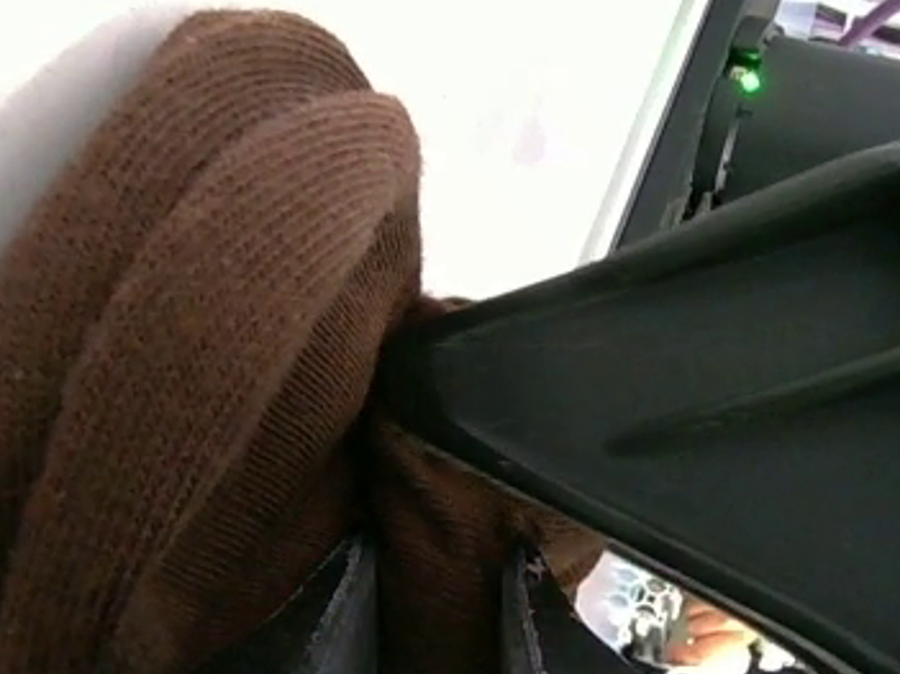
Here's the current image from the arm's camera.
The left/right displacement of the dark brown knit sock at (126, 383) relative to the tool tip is 2.4 centimetres to the left.
